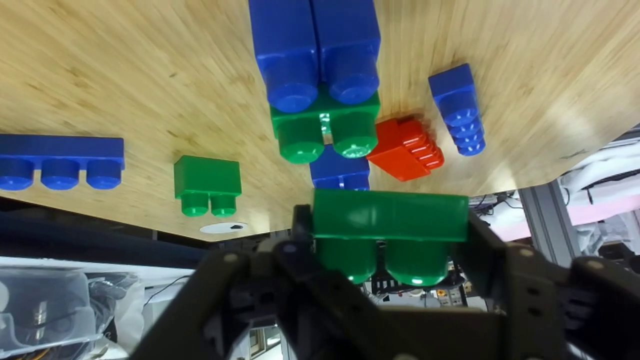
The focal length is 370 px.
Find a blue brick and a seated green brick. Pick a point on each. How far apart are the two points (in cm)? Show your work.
Blue brick: pixel (338, 173), depth ~ 39.0 cm
Seated green brick: pixel (205, 176), depth ~ 37.5 cm
Gap in the image plane ~ 13.7 cm
Depth gap = 39.0 - 37.5 = 1.5 cm
Distance = sqrt(gap in the image plane**2 + depth gap**2) = sqrt(13.7**2 + 1.5**2) = 13.8 cm
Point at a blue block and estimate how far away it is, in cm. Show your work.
Pixel: (61, 155)
Edge pixels: (62, 136), (62, 189)
Size in pixels = 189 - 136 = 53 px
True size ~ 4.4 cm
Depth = focal length * true size / size in pixels = 370 * 4.4 / 53 = 30.7 cm
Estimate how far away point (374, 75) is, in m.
0.18
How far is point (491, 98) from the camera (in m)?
0.34
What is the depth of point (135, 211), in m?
0.54
